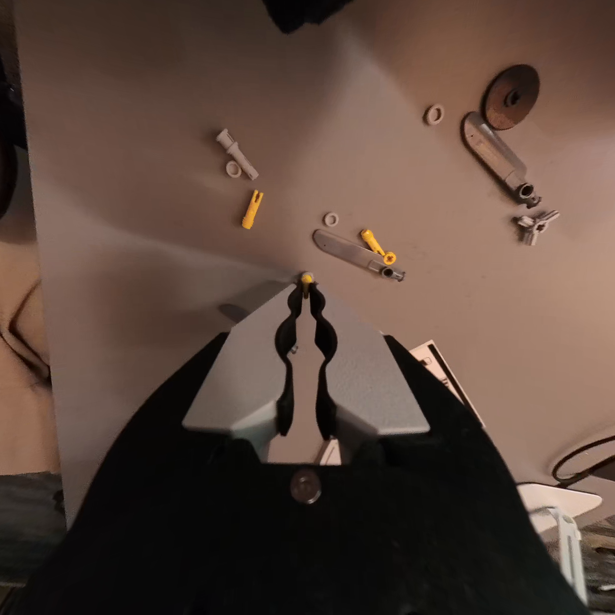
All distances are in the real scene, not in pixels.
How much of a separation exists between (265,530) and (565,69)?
20.6cm

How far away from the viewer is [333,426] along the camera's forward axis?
0.073 meters

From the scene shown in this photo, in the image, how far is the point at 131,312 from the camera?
0.584 feet

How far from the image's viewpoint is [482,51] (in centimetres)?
11.4

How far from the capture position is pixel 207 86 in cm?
11.7

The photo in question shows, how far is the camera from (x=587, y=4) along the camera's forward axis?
107 mm

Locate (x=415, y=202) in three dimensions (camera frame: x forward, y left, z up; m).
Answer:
(0.147, -0.062, 0.059)

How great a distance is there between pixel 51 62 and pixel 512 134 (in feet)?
0.707

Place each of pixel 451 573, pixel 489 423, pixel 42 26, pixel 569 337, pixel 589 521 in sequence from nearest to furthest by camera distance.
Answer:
pixel 451 573 < pixel 42 26 < pixel 569 337 < pixel 489 423 < pixel 589 521

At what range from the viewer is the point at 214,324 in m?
0.186

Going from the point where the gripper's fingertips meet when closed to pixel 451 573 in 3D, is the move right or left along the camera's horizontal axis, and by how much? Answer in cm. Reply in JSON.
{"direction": "right", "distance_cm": 2.2}

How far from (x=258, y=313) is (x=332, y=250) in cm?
7.2

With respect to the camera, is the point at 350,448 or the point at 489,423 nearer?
the point at 350,448

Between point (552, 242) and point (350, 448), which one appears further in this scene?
point (552, 242)

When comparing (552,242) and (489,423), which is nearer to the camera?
(552,242)

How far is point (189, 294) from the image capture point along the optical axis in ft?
0.565

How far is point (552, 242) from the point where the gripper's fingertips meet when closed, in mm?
156

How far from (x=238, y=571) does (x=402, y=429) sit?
4.3 cm

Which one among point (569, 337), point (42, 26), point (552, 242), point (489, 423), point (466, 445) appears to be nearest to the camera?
point (466, 445)

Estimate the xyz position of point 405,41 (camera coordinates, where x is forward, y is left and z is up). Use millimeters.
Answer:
(111, -42, 115)

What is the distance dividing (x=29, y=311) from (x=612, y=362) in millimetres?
503

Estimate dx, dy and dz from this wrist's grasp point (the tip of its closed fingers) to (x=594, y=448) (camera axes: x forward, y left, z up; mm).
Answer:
(142, -328, -176)

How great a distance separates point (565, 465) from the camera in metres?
0.313

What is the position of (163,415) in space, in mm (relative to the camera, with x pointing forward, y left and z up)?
(67, 37, -28)

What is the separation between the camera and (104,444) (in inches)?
10.10

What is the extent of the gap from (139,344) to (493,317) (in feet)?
0.867

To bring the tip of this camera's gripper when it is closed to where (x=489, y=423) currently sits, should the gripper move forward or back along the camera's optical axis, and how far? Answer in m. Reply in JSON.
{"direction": "forward", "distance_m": 0.109}
